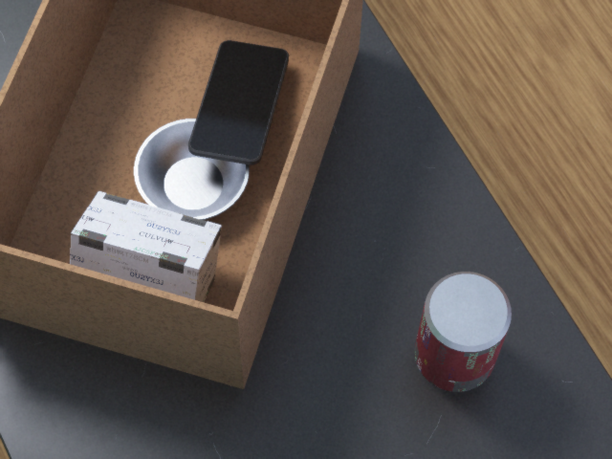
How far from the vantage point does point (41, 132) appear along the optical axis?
132.8 cm

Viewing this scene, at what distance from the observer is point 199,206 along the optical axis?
1.34m

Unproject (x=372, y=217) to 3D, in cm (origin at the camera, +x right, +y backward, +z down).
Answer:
(6.4, -134.9, -1.1)

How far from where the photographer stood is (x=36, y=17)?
4.070 feet

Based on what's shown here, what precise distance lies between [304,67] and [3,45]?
0.31 meters

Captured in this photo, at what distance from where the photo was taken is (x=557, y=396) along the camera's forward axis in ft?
4.18

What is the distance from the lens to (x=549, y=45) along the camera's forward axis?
2.23 m

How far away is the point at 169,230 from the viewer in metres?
1.26

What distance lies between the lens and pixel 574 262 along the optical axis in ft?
6.79

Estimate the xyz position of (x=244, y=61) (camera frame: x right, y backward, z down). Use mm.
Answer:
(-61, -1384, -165)

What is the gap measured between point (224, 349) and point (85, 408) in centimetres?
15.8

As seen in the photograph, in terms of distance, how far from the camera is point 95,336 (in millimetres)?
1264

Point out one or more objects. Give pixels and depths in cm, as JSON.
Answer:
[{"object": "can", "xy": [462, 331], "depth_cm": 118.1}, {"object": "box", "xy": [147, 246], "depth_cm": 123.7}]

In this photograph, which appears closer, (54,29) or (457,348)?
(457,348)

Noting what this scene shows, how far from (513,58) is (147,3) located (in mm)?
916

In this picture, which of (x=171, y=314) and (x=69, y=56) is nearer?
(x=171, y=314)

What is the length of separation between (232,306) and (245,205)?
0.11 m

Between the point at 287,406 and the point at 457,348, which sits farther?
the point at 287,406
